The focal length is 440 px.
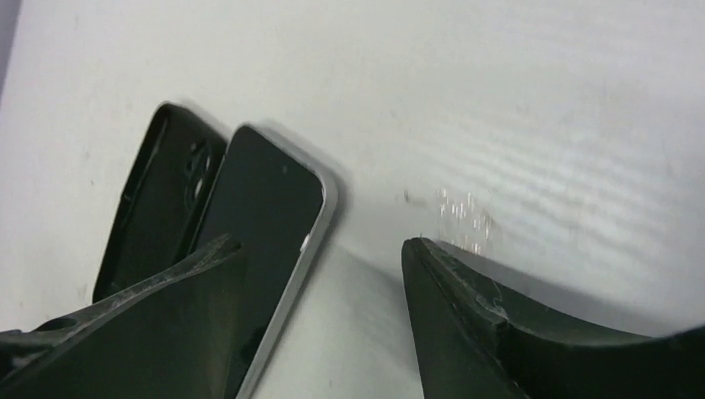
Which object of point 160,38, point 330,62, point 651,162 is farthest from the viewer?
point 160,38

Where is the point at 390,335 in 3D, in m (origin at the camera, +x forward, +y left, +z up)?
(0.157, -0.013, -0.048)

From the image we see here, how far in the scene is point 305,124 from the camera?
190 millimetres

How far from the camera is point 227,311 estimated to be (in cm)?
12.3

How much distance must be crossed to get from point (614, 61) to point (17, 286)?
505 mm

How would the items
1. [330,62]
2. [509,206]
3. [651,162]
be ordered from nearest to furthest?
[651,162] < [509,206] < [330,62]

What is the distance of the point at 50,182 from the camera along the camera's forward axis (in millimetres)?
373

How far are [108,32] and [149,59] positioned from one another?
0.079 m

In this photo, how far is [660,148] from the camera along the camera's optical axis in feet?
0.375

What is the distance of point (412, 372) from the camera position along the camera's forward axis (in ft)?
0.495

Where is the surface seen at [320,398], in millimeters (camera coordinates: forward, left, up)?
(173, 13, -79)

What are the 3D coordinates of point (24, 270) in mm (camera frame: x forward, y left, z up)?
(397, 312, -67)

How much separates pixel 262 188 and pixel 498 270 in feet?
0.345

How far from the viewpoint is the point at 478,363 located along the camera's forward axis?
81 mm

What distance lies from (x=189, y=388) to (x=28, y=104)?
0.477m

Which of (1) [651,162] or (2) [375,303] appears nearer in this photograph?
(1) [651,162]

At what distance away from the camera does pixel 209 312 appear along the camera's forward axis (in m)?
0.106

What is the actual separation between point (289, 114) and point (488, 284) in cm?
12.7

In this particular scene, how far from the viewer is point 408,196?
0.157m

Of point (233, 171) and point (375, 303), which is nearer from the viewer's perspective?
point (375, 303)

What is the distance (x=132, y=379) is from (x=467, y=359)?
0.060 meters

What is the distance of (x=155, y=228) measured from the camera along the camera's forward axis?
24.9 centimetres

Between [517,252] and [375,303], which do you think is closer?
[517,252]
